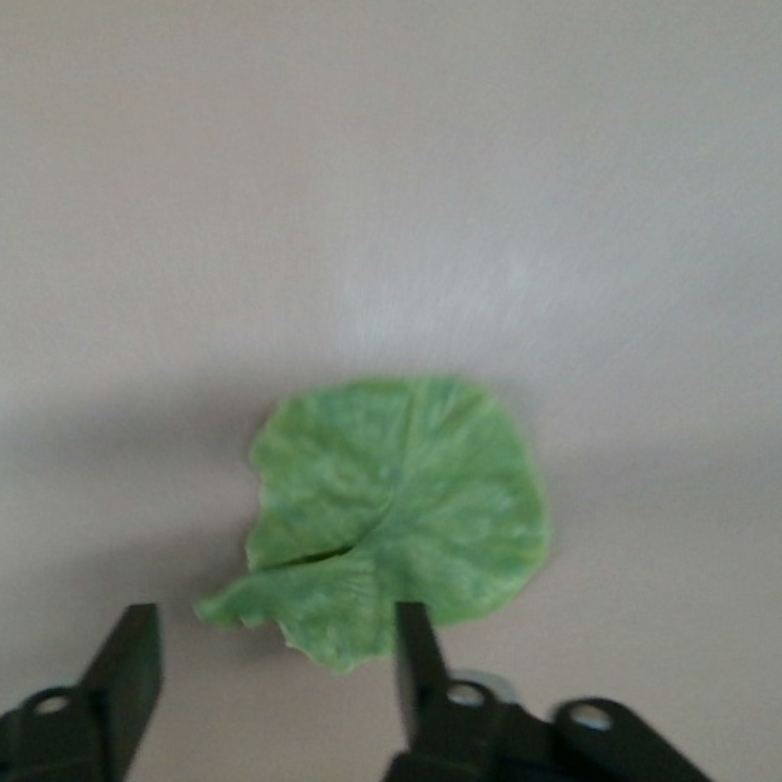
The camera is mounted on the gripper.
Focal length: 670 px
**Question:** What's the sideways correction so the jaws line up with the lettuce @ (388, 519) (centimeters)?
**Answer:** right by 3.9 centimetres

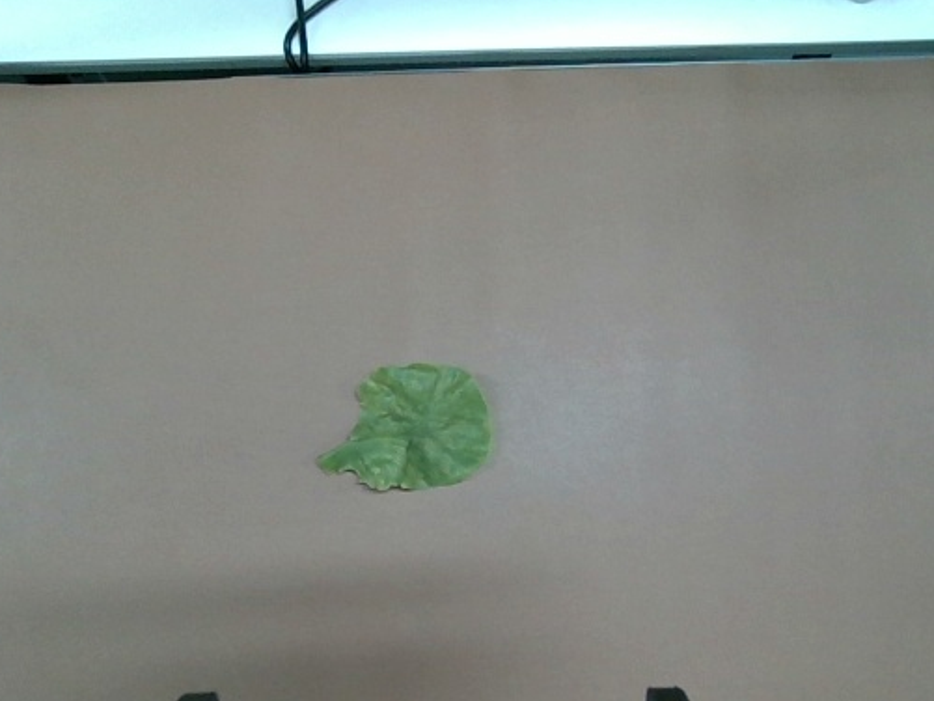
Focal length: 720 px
**Question:** What's the sideways correction so the jaws line up with the leaf (centimeters)?
**Answer:** left by 4.6 centimetres

